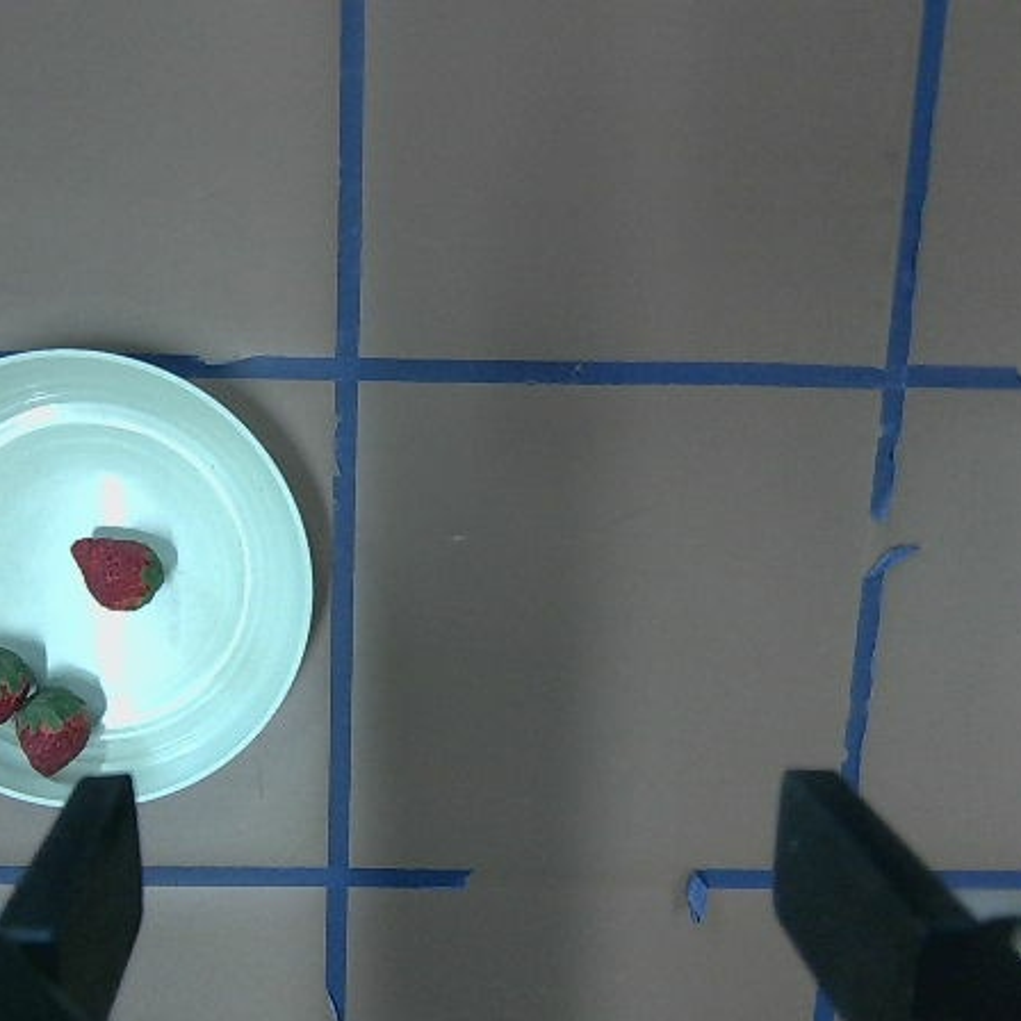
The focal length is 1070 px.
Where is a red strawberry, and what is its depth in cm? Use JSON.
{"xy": [119, 568], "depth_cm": 44.2}
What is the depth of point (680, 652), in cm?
48.5
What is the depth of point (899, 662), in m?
0.49
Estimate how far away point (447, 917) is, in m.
0.51
